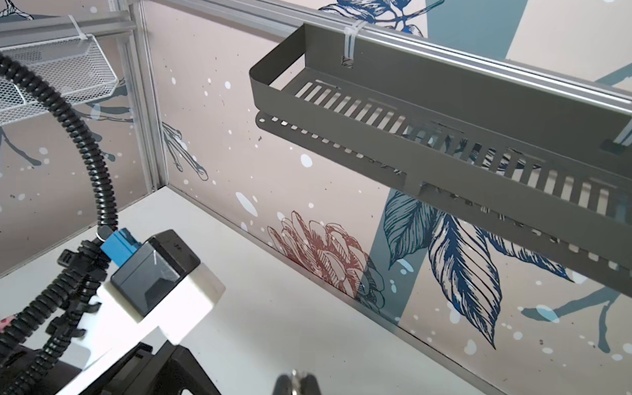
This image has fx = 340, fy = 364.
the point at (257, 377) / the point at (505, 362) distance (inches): 15
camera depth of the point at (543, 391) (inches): 21
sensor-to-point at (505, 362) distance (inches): 22
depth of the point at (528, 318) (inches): 20
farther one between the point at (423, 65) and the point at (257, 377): point at (257, 377)
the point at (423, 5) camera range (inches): 16
